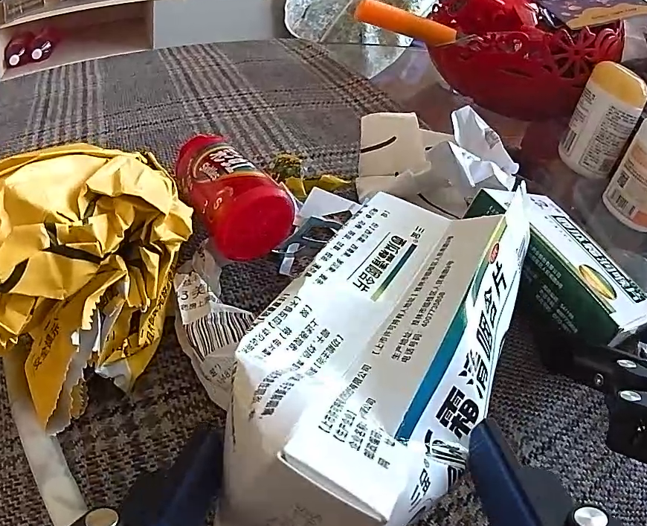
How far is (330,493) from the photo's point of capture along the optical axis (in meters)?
0.08

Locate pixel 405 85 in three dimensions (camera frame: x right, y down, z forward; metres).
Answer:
(0.076, -0.170, 0.409)

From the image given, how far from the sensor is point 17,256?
0.10 meters

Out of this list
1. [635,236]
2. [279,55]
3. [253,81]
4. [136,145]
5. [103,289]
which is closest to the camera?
[103,289]

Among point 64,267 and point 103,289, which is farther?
point 103,289

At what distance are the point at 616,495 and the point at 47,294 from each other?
0.21 meters

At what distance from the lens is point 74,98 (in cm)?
32.0

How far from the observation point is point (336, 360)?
0.384 feet

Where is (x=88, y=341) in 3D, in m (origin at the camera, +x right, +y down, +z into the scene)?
(-0.067, 0.021, 0.117)

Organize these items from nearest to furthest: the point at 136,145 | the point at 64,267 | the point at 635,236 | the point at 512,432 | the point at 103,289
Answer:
the point at 64,267
the point at 103,289
the point at 512,432
the point at 136,145
the point at 635,236

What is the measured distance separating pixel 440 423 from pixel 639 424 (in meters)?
0.07

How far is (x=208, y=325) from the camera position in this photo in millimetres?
155

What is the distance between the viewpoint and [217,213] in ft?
0.56

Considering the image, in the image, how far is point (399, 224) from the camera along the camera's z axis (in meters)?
0.17

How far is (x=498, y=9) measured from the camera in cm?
37.5

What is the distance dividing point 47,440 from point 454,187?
0.20 metres

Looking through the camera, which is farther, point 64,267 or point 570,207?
point 570,207

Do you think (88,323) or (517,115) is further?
(517,115)

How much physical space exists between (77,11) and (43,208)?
1.60 metres

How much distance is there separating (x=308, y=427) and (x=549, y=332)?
135 mm

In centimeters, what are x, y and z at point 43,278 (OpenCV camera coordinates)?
(-7.0, 0.2, 10.0)

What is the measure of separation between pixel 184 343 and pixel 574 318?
6.21 inches

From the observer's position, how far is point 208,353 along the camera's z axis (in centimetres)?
14.9
